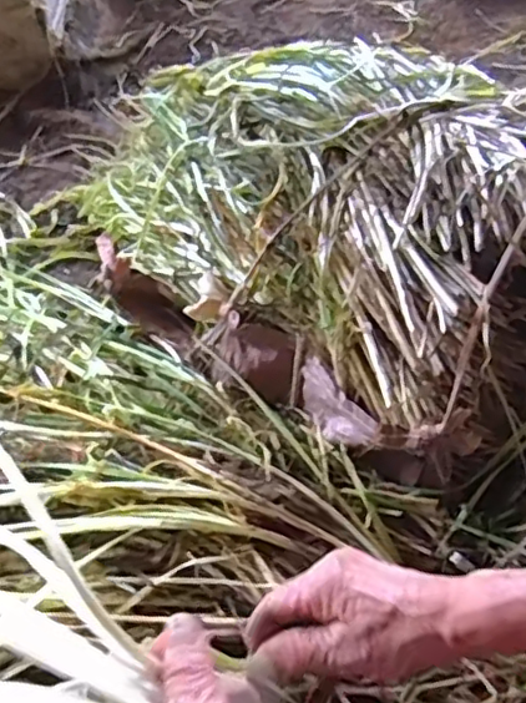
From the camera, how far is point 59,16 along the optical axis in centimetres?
116.6

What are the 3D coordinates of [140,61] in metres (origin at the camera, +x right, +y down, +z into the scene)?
(-0.233, -0.566, 1.365)

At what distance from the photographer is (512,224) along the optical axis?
0.643 metres

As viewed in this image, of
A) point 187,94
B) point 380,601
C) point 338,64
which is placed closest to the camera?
point 380,601

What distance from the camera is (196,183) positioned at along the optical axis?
0.858 m

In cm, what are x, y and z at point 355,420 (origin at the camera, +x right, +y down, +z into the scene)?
(9.8, 6.7, 73.6)

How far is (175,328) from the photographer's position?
35.64 inches

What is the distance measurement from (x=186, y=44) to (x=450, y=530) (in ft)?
3.541

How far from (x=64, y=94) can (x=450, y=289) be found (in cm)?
82.9

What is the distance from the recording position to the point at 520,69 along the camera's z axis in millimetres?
1282

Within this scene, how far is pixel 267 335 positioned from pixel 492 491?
298 mm

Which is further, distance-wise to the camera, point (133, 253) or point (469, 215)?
point (133, 253)

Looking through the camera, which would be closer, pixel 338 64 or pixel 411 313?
pixel 411 313

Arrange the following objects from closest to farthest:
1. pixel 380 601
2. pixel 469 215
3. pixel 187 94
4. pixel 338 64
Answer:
pixel 380 601
pixel 469 215
pixel 338 64
pixel 187 94

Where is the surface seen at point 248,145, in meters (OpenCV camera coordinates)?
(-0.014, -0.237, 0.798)

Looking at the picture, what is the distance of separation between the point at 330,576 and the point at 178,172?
0.593 metres

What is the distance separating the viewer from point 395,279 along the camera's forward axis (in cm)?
68.2

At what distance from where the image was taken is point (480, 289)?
2.127ft

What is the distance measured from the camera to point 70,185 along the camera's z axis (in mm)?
1089

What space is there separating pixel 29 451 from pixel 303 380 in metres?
0.285

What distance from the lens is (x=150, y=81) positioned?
99.5cm

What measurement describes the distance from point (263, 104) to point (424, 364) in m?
0.361
